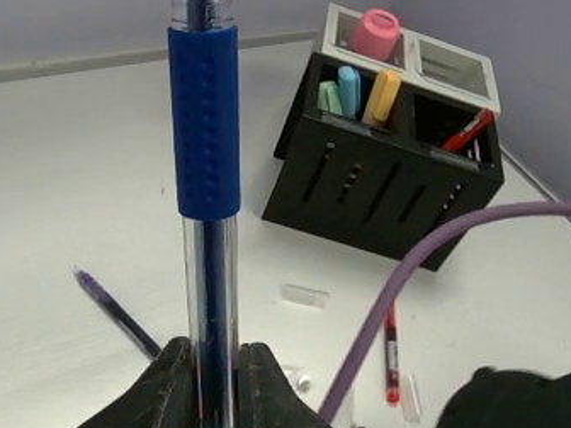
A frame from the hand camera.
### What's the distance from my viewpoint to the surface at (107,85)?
~72.0 centimeters

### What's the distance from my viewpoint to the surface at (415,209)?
~62.0 centimeters

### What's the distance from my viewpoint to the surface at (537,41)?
~86.6 centimeters

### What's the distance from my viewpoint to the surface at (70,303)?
~51.4 centimeters

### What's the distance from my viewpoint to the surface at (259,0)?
~87.5 centimeters

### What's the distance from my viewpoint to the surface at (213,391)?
~12.4 centimeters

